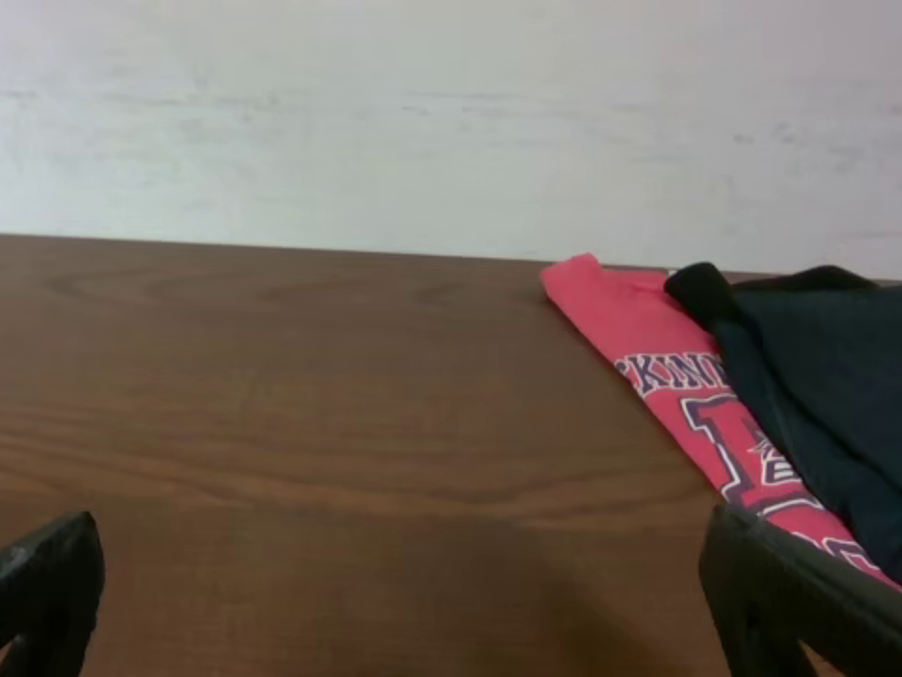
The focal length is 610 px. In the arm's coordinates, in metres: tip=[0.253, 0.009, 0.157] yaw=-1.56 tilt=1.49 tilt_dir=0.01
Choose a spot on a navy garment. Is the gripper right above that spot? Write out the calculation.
Navy garment: at (863, 365)
Where the gripper would land: below the image
Gap right in the image ~ 0.296 m
Gap up in the image ~ 0.266 m
Image right, in the arm's axes = (cos(yaw), sin(yaw)) = (cos(-1.56), sin(-1.56)) = (0.011, -1.000)
Image up, in the arm's axes = (-sin(yaw), cos(yaw)) = (1.000, 0.011)
Move = gap right * image right + gap up * image up = 0.296 * (0.011, -1.000) + 0.266 * (1.000, 0.011) = (0.269, -0.293) m
Target = tip + move = (0.253, 0.009) + (0.269, -0.293) = (0.522, -0.284) m
Distance to move = sqrt(0.269**2 + (-0.293)**2) = 0.398 m
Lined up (within 0.02 m)? 0.398 >= 0.02, so no
